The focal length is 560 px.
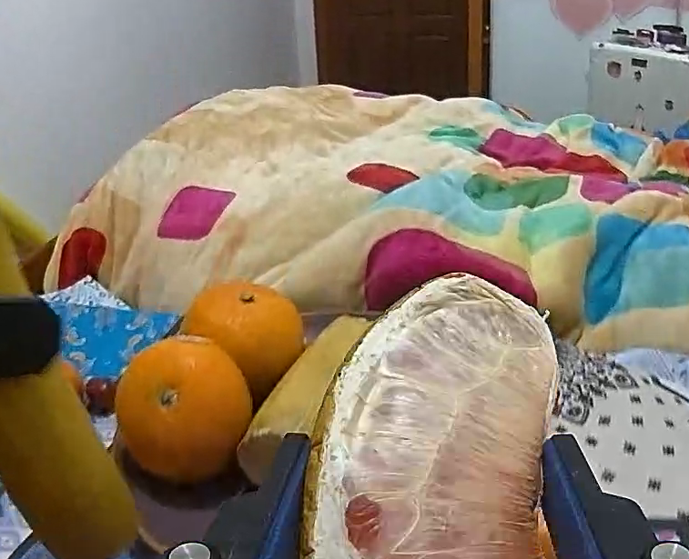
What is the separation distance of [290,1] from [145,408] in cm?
282.2

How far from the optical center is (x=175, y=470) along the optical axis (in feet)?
0.72

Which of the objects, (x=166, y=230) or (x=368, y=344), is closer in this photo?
(x=368, y=344)

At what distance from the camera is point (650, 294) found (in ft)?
1.49

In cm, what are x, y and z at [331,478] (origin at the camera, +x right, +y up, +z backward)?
(-0.3, -3.5, -9.5)

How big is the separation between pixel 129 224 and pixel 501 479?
2.349 feet

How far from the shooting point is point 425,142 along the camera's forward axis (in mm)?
825

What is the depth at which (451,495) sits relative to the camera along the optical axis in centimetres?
9.5

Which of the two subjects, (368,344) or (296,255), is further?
(296,255)

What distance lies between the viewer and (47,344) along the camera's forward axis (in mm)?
113

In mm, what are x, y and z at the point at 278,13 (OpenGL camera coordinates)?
(-354, 1307, -2545)

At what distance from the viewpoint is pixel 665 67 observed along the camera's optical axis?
134.7 cm

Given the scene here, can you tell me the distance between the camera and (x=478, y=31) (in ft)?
6.05

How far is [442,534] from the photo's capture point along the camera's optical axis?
9.0cm

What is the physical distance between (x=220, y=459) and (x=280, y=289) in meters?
0.32

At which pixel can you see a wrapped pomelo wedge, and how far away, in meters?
(440,546), 0.088 meters

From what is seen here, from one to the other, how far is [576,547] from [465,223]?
48.2cm
